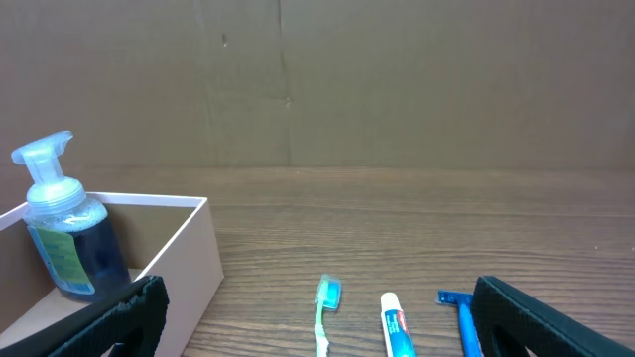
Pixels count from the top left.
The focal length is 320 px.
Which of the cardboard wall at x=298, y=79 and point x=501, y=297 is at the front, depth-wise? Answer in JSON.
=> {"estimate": "point x=501, y=297"}
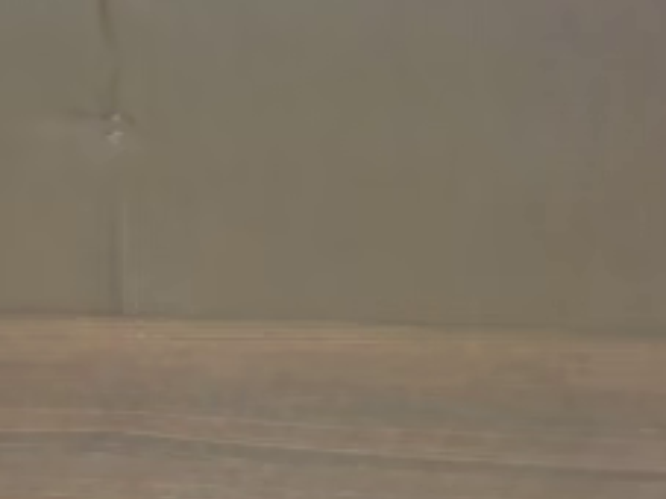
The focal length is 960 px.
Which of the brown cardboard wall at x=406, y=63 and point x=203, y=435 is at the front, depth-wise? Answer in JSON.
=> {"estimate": "point x=203, y=435"}
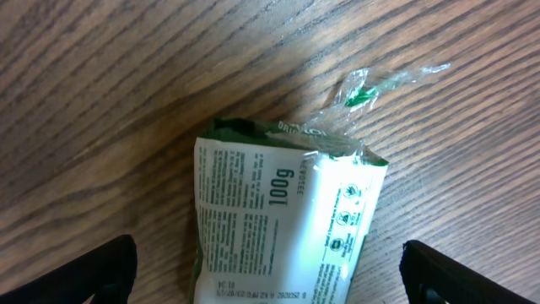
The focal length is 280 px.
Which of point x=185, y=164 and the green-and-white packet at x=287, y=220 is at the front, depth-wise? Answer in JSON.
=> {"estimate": "green-and-white packet at x=287, y=220"}
